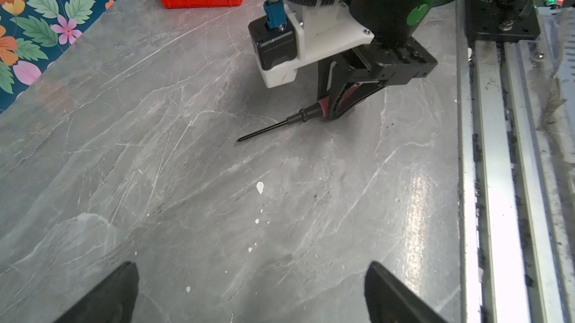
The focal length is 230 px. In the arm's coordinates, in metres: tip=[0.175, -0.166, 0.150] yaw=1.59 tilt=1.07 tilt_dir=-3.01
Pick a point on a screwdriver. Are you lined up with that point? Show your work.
Screwdriver: at (303, 114)
Going straight down, the gripper lands at: (292, 290)
Offset right in the picture ≈ 0.030 m
Offset up in the picture ≈ 0.173 m
Picture right, in the arm's axes = (cos(yaw), sin(yaw)) = (cos(1.59), sin(1.59)) = (-0.019, 1.000)
Picture up, in the arm's axes = (-sin(yaw), cos(yaw)) = (-1.000, -0.019)
Move = offset right · picture right + offset up · picture up = 0.030 · (-0.019, 1.000) + 0.173 · (-1.000, -0.019) = (-0.174, 0.027) m
Goal = tip + move = (0.175, -0.166) + (-0.174, 0.027) = (0.001, -0.139) m
Length of the move = √((-0.174)² + 0.027²) = 0.176 m
Lined up (within 0.02 m)? 0.176 ≥ 0.02, so no
